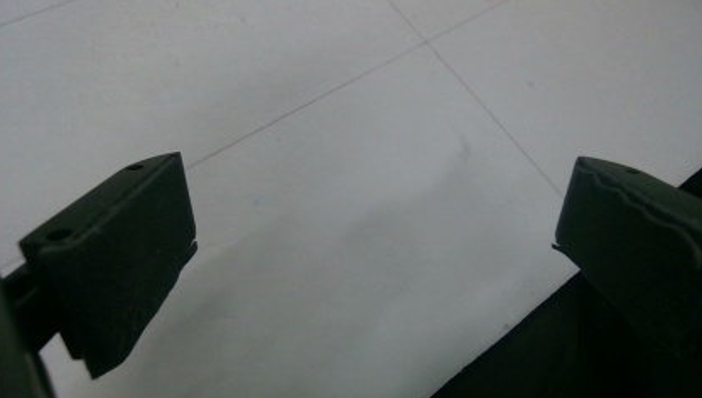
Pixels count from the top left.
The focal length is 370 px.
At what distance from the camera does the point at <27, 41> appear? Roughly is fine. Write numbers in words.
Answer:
Thirteen centimetres
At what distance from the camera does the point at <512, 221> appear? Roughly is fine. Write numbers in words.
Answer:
Thirteen centimetres
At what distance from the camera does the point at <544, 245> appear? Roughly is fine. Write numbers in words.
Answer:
Thirteen centimetres
